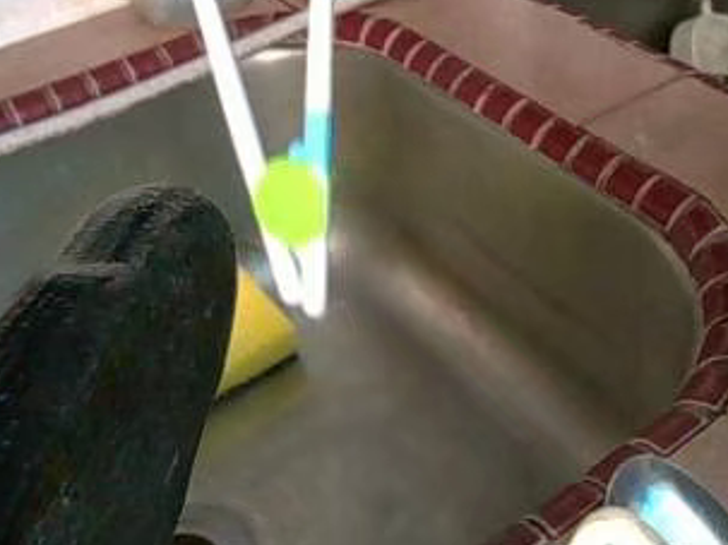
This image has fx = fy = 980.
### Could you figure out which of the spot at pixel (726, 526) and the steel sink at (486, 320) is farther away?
the steel sink at (486, 320)

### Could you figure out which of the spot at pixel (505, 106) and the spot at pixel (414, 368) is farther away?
the spot at pixel (414, 368)

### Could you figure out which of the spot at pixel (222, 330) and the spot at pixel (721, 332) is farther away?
the spot at pixel (721, 332)

